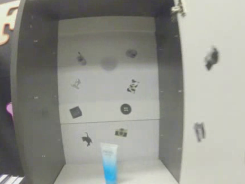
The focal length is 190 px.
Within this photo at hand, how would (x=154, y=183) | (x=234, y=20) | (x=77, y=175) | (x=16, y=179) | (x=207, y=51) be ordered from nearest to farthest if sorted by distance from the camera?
1. (x=234, y=20)
2. (x=207, y=51)
3. (x=154, y=183)
4. (x=77, y=175)
5. (x=16, y=179)

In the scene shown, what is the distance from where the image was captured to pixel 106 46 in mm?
636

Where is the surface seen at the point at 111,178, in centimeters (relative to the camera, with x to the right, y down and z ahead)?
(-2.9, 24.5, 41.7)

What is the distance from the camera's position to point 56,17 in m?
0.575

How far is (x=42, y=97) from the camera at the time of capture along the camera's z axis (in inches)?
18.10

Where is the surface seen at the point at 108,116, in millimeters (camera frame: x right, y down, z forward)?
(-47, 94, 612)

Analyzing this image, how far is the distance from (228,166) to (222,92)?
0.124 metres

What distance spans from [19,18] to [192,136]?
46.6 cm

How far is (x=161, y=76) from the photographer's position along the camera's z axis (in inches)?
23.00

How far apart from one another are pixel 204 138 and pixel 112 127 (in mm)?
371

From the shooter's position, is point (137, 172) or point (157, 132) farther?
point (157, 132)

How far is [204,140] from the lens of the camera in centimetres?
28.5

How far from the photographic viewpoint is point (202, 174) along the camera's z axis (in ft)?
0.904

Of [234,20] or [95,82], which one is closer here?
[234,20]

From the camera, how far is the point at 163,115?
571 millimetres

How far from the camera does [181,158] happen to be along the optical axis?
382mm

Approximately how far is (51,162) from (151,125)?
35.6 centimetres
